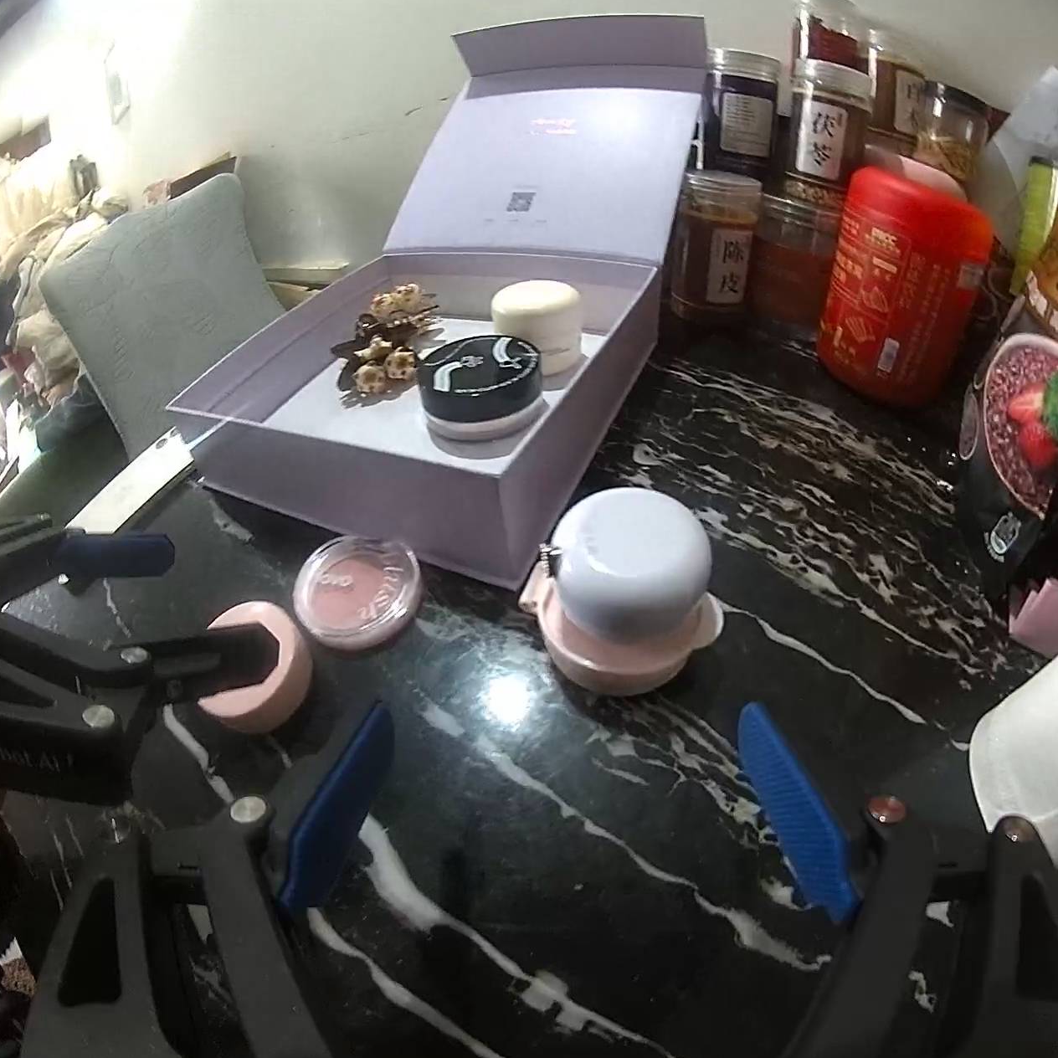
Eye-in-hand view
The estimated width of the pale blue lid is 5 cm.
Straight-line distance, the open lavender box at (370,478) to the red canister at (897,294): 31 cm.
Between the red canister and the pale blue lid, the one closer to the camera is the pale blue lid.
